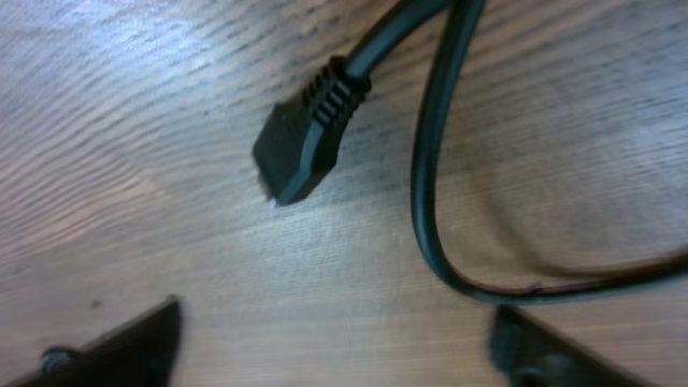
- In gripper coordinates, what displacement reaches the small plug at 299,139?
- 1.0 centimetres left; 4.8 centimetres up; 0.9 centimetres forward
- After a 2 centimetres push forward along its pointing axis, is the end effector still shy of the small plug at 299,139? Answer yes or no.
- no
